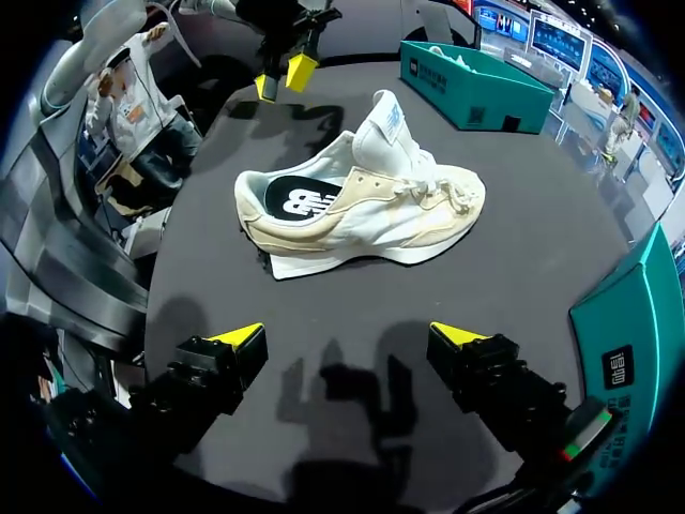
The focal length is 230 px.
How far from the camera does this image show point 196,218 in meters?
0.334

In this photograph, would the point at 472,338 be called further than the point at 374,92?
No

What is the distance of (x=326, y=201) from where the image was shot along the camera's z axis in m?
0.229

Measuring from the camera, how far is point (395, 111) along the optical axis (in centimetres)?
15.4

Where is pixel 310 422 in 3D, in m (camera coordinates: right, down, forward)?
(-0.034, 0.175, 0.176)

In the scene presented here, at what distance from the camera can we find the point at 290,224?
0.197m

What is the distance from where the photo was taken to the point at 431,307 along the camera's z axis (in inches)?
8.89

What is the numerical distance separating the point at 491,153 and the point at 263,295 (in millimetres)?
462

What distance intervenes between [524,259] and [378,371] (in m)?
0.239

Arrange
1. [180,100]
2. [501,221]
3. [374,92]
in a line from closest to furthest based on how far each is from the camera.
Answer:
[501,221], [374,92], [180,100]

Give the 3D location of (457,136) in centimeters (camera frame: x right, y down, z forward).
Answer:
(22.8, -22.4, 37.9)

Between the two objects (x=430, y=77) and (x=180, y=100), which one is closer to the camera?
(x=430, y=77)

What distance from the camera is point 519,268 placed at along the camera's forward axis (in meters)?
0.232

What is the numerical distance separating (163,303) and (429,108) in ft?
2.191

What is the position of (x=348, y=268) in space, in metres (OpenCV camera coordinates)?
(0.004, 0.024, 0.261)

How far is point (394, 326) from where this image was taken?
0.221 meters

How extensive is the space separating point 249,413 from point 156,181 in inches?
49.48

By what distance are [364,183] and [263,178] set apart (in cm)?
10.2

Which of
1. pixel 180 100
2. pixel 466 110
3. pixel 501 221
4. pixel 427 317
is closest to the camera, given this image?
pixel 427 317

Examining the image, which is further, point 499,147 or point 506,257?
point 499,147

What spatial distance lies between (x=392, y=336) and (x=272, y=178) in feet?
0.669

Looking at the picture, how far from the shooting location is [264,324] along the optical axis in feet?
0.769

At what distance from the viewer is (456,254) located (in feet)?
0.834
